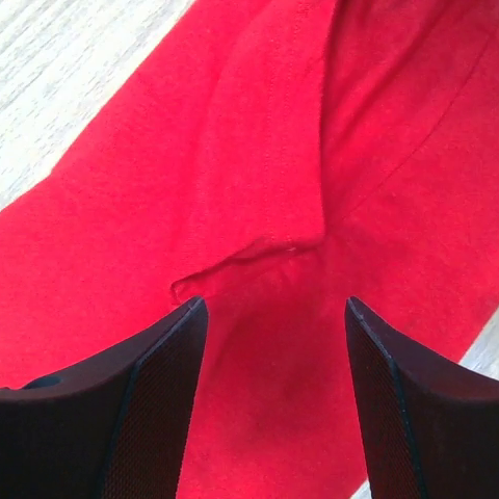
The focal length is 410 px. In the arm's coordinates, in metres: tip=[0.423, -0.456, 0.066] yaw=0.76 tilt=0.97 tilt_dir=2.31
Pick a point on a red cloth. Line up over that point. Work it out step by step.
Red cloth: at (303, 155)
Going straight down, the gripper lands at: (274, 304)
Gap right in the image: about 0.013 m
Gap up in the image: about 0.063 m
Image right, in the arm's axes = (cos(yaw), sin(yaw)) = (cos(0.76), sin(0.76)) = (0.725, 0.689)
Image up, in the arm's axes = (-sin(yaw), cos(yaw)) = (-0.689, 0.725)
Move = gap right * image right + gap up * image up = 0.013 * (0.725, 0.689) + 0.063 * (-0.689, 0.725) = (-0.034, 0.055) m
Goal = tip + move = (0.423, -0.456) + (-0.034, 0.055) = (0.389, -0.401) m
Length of the move = sqrt((-0.034)^2 + 0.055^2) = 0.065 m
Lined up before the move (within 0.02 m)? 0.065 >= 0.02, so no
